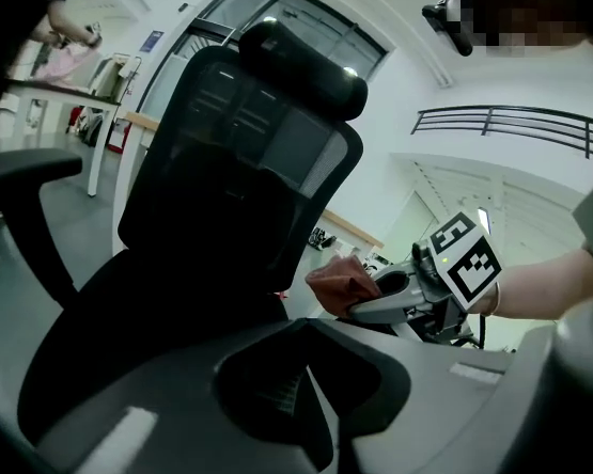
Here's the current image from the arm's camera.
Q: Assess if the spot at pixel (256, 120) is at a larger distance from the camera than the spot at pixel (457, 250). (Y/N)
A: Y
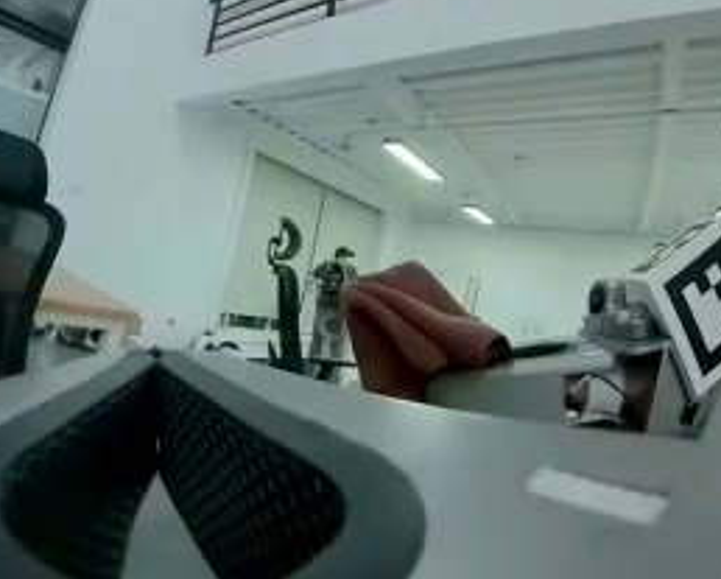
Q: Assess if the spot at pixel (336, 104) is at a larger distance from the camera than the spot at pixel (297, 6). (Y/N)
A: Y
